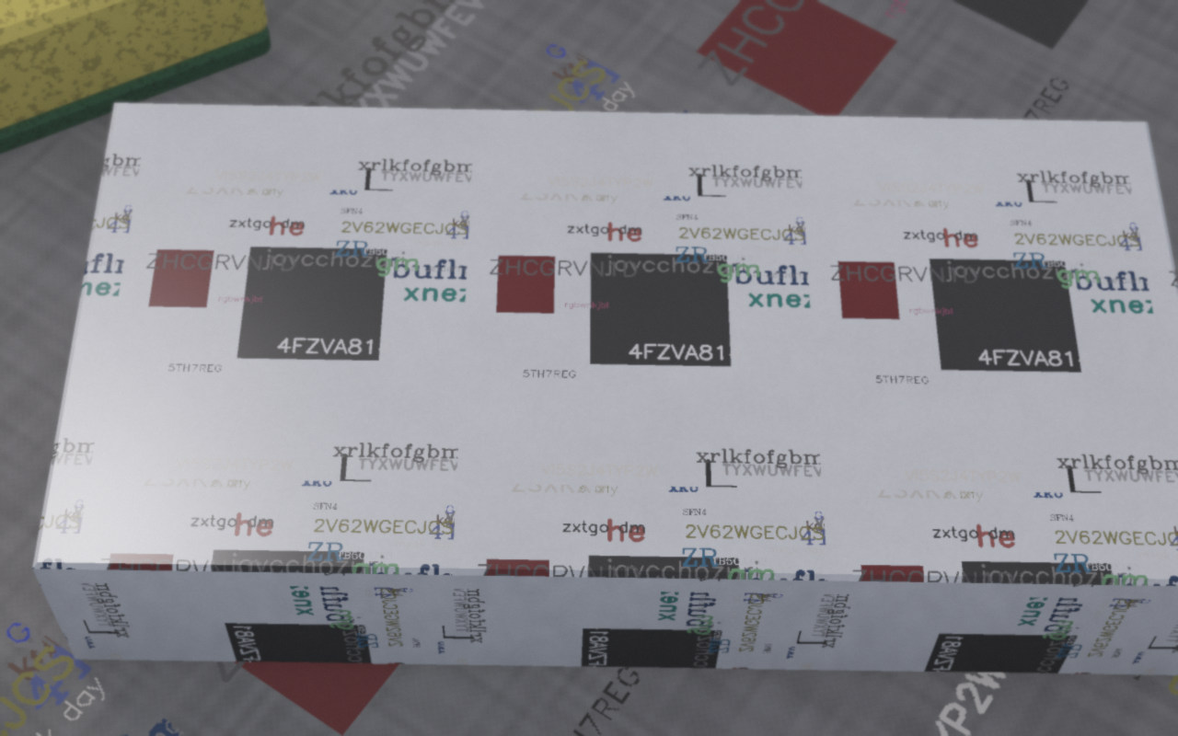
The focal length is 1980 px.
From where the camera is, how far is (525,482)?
1.034ft

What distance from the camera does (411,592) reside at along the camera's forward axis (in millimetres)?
312

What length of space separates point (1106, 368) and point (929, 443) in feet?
0.113

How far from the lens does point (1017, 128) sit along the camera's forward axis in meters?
0.357

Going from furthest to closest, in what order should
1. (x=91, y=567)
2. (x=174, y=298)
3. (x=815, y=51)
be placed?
(x=815, y=51), (x=174, y=298), (x=91, y=567)

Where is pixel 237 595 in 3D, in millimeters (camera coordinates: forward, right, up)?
(314, -55, -36)

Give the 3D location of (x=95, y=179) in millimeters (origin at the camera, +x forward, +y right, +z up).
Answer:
(390, -97, 37)

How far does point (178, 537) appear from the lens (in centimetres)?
30.9

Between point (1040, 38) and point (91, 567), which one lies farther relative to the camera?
point (1040, 38)

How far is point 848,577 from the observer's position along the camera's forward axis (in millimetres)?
308

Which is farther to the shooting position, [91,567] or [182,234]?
[182,234]

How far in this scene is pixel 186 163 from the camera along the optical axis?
13.72 inches

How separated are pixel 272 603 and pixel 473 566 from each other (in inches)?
1.35

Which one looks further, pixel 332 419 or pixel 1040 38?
pixel 1040 38

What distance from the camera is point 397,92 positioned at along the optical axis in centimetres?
40.4

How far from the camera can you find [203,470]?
315 millimetres

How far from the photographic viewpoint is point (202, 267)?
337mm

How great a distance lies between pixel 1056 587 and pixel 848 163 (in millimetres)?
87

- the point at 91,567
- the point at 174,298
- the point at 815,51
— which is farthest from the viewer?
the point at 815,51

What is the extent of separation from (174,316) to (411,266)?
0.133ft

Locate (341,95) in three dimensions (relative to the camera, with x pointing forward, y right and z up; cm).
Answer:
(40.3, -5.0, 5.5)

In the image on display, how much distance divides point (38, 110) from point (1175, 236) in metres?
0.224

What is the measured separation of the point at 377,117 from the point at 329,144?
1.0 centimetres
